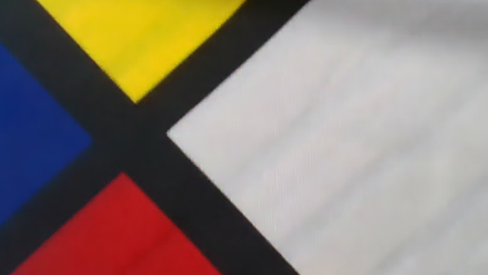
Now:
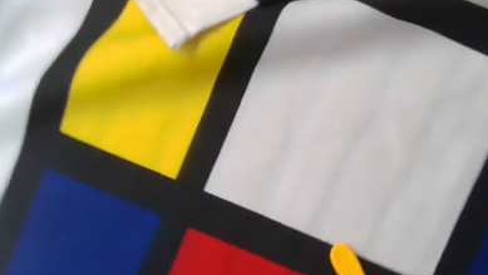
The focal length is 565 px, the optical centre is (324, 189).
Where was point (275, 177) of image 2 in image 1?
[268, 158]
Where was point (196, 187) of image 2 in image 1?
[158, 126]
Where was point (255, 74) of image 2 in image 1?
[302, 12]
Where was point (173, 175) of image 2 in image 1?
[136, 97]
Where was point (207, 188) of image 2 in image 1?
[172, 134]
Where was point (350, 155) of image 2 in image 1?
[378, 171]
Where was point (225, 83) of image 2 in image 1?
[258, 7]
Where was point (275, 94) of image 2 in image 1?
[315, 51]
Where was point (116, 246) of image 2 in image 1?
[17, 157]
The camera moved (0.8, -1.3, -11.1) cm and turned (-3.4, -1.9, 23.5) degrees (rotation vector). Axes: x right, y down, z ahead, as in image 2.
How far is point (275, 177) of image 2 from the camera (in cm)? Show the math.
In image 1: (268, 158)
Lens distortion: small
With the camera's turn undone = (268, 158) rotated by (3.4, 1.9, -23.5) degrees = (272, 146)
Parallax in y = 146 - 177 = -31 px
Pixels from centre = 146 - 189 = -43 px
Depth = (focal length * move down - pixels from centre * move ahead) / parallax = (565 * (-1.3) - (-43) * (-11.1)) / (-31) = (-734.5 - 477.3) / (-31) = -1211.8 / (-31) = 39.1 cm
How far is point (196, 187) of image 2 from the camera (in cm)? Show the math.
In image 1: (158, 126)
Lens distortion: small
With the camera's turn undone = (158, 126) rotated by (3.4, 1.9, -23.5) degrees = (159, 161)
Parallax in x = 159 - 196 = -37 px
Pixels from centre = 159 - 324 = -165 px
Depth = (focal length * move right - pixels from centre * move ahead) / parallax = (565 * 0.8 - (-165) * (-11.1)) / (-37) = (452 - 1831.5) / (-37) = -1379.5 / (-37) = 37.3 cm
